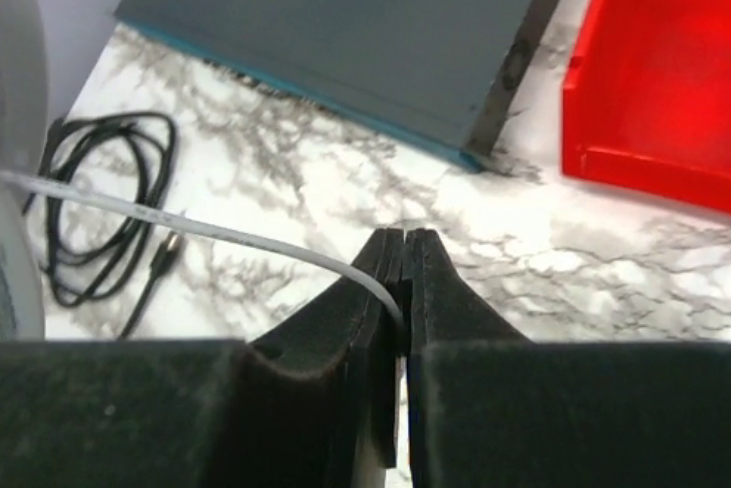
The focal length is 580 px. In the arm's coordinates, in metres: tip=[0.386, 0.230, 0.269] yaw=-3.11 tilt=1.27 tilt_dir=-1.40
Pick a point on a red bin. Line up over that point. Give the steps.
Red bin: pixel (708, 31)
Where the gripper would land: (586, 328)
Gap right in the picture ≈ 0.102 m
Gap up in the picture ≈ 0.184 m
Picture right, in the arm's axes = (cos(yaw), sin(yaw)) = (cos(-3.11), sin(-3.11)) = (-1.000, -0.032)
Picture up, in the arm's axes = (-sin(yaw), cos(yaw)) = (0.032, -1.000)
Move = gap right × picture right + gap up × picture up = 0.102 × (-1.000, -0.032) + 0.184 × (0.032, -1.000) = (-0.096, -0.187) m
Target = tip + move = (0.386, 0.230) + (-0.096, -0.187) = (0.290, 0.043) m
Length of the move = √((-0.096)² + (-0.187)²) = 0.210 m
Already lined up (within 0.02 m)? 0.210 ≥ 0.02, so no
